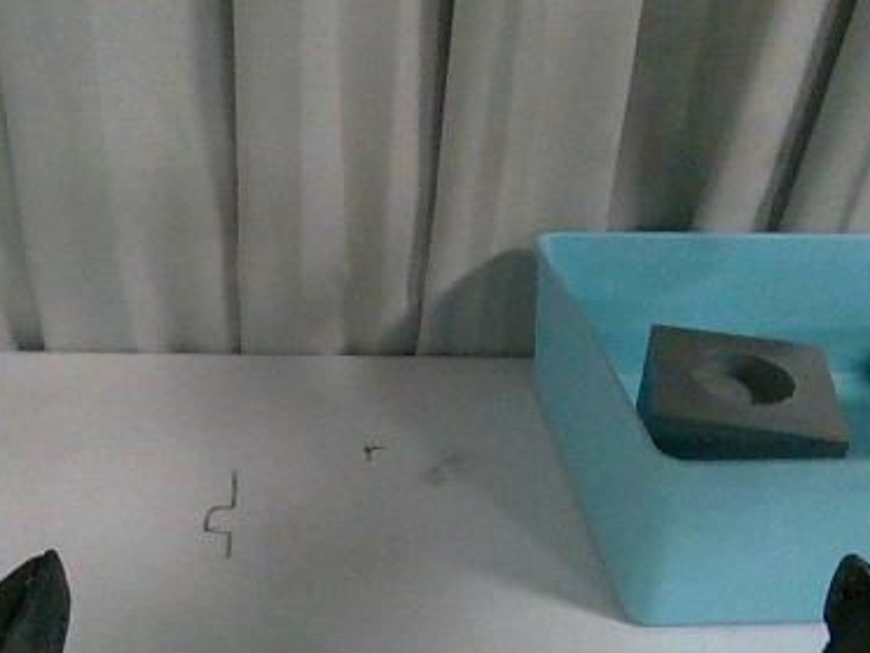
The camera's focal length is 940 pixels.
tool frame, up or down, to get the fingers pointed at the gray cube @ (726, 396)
down
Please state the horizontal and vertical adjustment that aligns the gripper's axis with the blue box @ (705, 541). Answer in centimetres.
14.7 cm right and 19.4 cm down
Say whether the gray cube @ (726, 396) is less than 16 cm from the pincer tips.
no
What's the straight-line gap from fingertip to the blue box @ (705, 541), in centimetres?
33.6 cm
